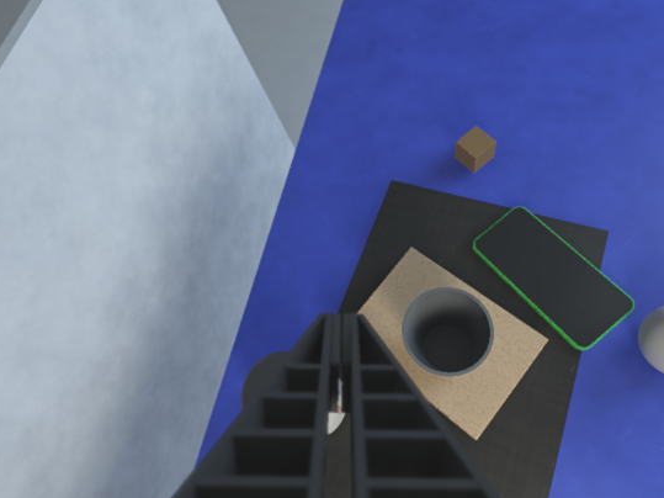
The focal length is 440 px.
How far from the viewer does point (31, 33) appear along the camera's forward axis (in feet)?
1.73

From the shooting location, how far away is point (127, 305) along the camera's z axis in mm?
730

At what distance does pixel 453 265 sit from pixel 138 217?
1.699ft

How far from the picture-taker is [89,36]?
60.0 centimetres

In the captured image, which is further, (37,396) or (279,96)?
(279,96)

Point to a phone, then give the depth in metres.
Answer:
(553,277), 0.453 metres

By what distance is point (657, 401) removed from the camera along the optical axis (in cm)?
39.7

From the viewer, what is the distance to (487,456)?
412 mm

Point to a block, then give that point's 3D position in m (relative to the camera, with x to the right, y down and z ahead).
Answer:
(474, 149), at (0.169, -0.117, 0.509)

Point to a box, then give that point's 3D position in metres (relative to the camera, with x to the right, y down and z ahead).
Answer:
(473, 388), at (0.138, 0.136, 0.417)

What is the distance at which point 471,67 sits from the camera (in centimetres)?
59.7

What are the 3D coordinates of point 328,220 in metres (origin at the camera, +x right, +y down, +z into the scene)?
(-0.004, -0.037, 0.557)

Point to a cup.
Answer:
[447,332]

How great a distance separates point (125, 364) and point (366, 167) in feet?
1.72

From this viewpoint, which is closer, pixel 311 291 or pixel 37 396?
pixel 311 291

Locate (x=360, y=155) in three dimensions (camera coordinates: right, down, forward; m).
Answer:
(0.038, -0.124, 0.584)

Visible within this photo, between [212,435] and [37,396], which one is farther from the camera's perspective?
[37,396]

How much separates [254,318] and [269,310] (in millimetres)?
21

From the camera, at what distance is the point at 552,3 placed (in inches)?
23.90

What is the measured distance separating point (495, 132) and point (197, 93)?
21.80 inches

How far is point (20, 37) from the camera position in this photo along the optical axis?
0.52 m
